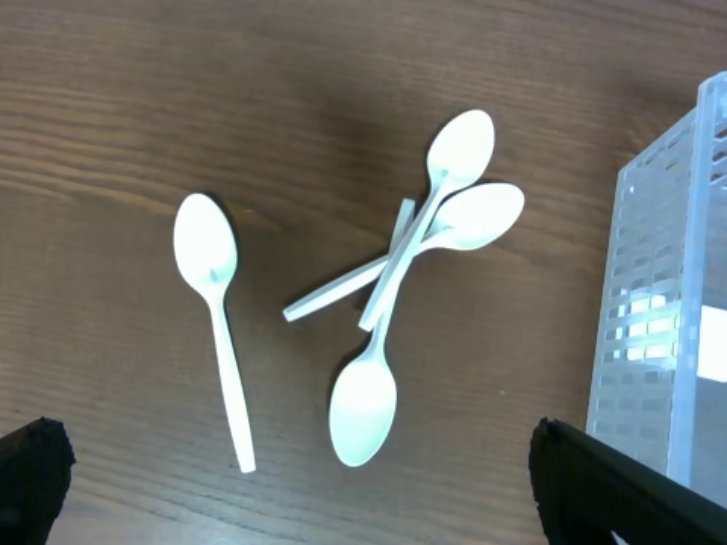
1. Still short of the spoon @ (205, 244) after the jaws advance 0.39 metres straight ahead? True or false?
false
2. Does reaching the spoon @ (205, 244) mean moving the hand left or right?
left
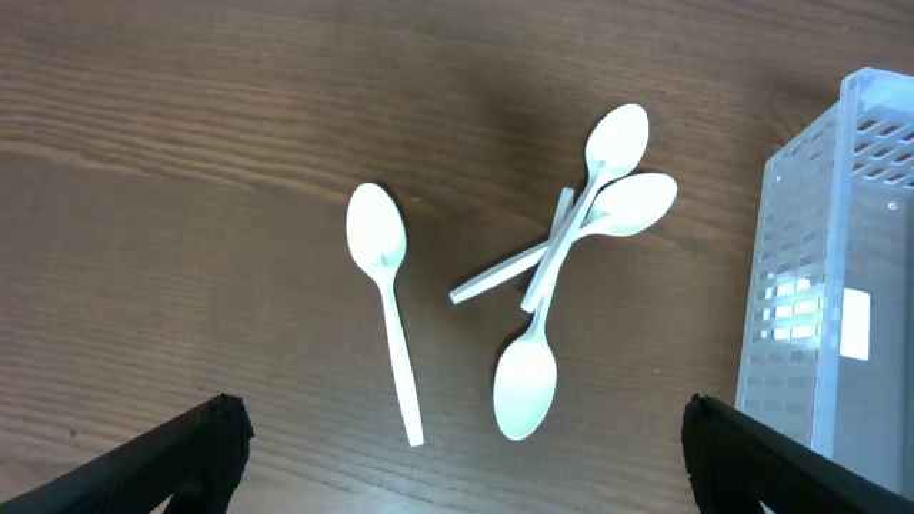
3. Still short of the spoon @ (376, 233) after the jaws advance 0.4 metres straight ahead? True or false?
false
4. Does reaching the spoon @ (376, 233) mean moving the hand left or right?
left
